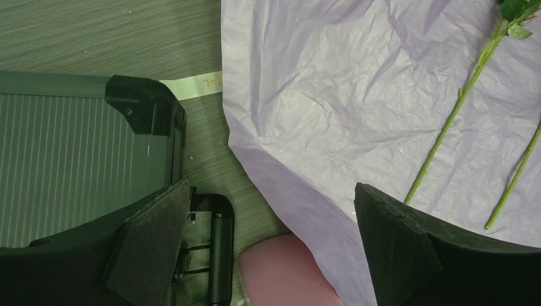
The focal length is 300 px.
Seen from the camera, pixel column 415, row 28 lies at a depth of 38.4 centimeters.
Seen from the camera, pixel column 68, row 154 lies at a depth of 23.4 centimeters.
Seen from the camera, pixel column 280, row 108 lies at a depth of 34.0 centimeters.
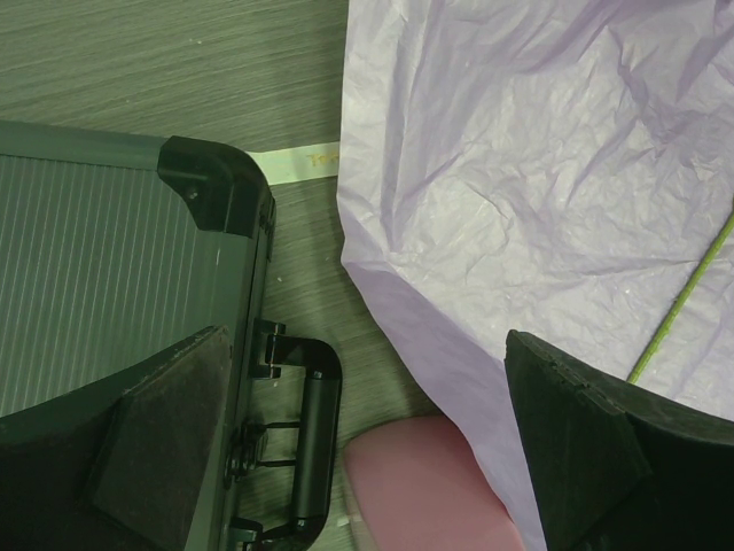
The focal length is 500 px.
Seen from the camera, pixel column 510, row 358 lies at a depth of 14.4 centimeters.
Seen from the camera, pixel column 321, row 504 lies at a depth of 32.3 centimeters.
Seen from the camera, pixel column 645, row 250 lies at a depth of 37.5 centimeters.
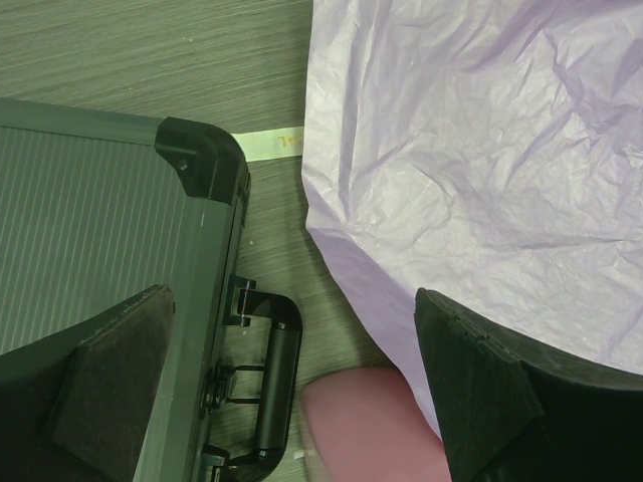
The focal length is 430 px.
Seen from the camera, pixel column 363, row 250 lies at a depth of 35.3 centimeters.
Seen from the camera, pixel column 516, row 69 lies at a depth of 35.8 centimeters.
Seen from the camera, pixel column 183, row 339 lies at a depth of 24.5 centimeters.
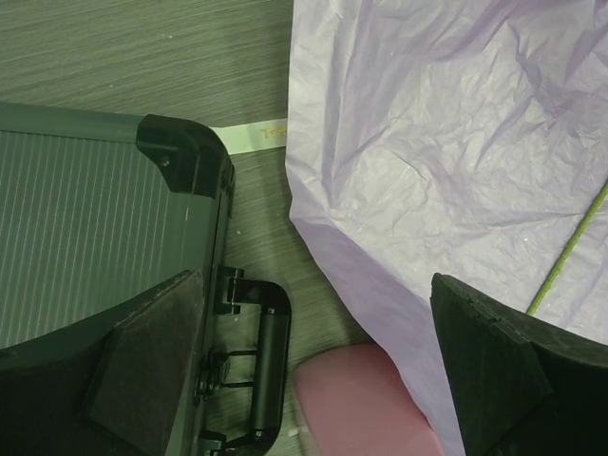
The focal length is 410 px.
Seen from the camera, pixel column 329, row 383 lies at a depth of 27.8 centimeters.
Seen from the camera, pixel column 261, row 95 lies at a depth of 37.0 centimeters.
Seen from the camera, pixel column 418, row 387 lies at a depth of 23.9 centimeters.
